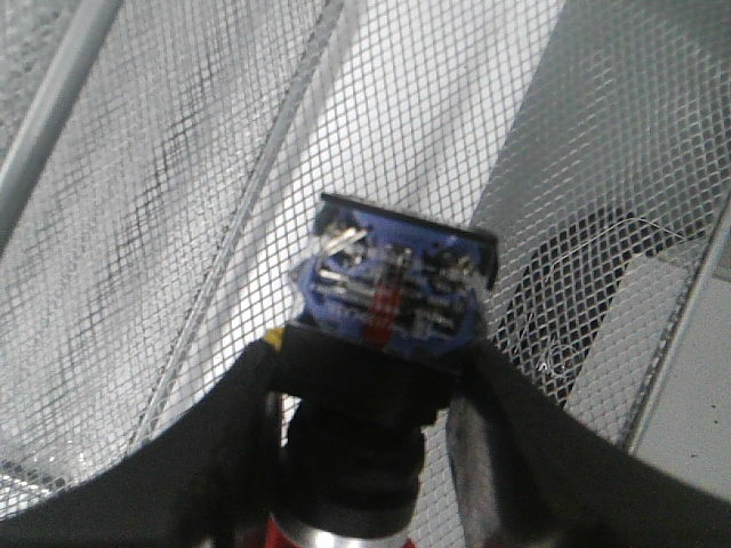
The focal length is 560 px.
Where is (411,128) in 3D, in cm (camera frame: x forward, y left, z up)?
(26.1, -2.1, 5.6)

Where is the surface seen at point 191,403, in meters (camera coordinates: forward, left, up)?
(0.260, 0.081, -0.071)

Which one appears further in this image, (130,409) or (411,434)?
(130,409)

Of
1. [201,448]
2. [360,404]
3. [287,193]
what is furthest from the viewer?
[287,193]

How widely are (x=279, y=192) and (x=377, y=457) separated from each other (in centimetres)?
17.4

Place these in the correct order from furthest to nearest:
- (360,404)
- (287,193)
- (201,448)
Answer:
1. (287,193)
2. (360,404)
3. (201,448)

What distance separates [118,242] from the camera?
0.257m

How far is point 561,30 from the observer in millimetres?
264

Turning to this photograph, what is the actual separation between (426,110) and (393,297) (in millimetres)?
173

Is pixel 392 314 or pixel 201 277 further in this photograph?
pixel 201 277

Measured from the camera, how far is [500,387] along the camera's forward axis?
9.2 centimetres

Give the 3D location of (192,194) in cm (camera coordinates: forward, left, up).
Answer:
(25.8, 8.0, 2.5)

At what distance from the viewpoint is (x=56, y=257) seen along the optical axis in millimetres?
256

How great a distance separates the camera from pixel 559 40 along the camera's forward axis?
0.264 m

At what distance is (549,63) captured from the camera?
0.264 meters

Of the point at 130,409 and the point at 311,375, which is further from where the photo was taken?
the point at 130,409

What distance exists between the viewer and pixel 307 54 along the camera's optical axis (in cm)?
26.0

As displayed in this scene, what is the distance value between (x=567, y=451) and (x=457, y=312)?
0.123ft

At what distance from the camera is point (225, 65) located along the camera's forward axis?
25.8 centimetres

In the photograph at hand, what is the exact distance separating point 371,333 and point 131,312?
18.8 centimetres

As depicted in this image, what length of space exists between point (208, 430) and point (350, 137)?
19.7 centimetres

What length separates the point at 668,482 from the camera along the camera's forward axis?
0.223 feet

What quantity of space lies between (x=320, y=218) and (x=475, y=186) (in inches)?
6.44
